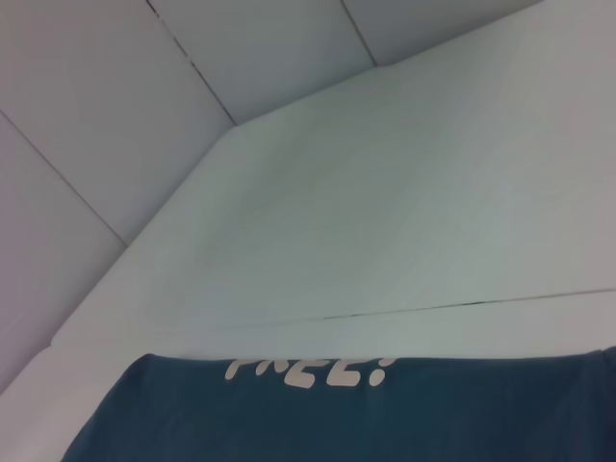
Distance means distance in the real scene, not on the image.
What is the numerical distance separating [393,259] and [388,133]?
0.279m

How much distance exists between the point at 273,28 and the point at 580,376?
86.8 centimetres

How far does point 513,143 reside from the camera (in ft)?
1.920

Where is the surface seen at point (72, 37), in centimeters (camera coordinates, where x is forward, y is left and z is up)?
(100.8, 41.2, 33.7)

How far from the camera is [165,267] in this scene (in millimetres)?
866

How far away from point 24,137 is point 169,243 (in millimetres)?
287

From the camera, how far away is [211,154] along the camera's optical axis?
118.6 centimetres

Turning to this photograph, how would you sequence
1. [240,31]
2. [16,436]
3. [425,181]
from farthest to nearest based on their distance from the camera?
1. [240,31]
2. [16,436]
3. [425,181]

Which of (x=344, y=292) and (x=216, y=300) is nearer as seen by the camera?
(x=344, y=292)

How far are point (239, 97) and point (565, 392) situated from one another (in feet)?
3.224

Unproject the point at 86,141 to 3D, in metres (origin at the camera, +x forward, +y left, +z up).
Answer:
(1.011, 0.392, 0.160)

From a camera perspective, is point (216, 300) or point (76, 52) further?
point (76, 52)

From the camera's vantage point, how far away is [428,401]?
1.295 ft

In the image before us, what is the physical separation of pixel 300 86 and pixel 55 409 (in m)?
0.697

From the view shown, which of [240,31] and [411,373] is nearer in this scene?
[411,373]

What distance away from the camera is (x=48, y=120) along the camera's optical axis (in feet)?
3.167

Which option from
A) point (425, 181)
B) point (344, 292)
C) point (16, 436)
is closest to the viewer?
point (344, 292)

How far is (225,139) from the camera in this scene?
121.2 centimetres

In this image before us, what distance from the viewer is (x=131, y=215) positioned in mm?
1065

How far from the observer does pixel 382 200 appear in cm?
64.5

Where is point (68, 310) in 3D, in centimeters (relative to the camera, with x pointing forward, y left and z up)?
(95.8, 39.9, -12.5)

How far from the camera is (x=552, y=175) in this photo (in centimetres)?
51.1

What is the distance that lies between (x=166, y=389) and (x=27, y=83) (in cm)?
61.6
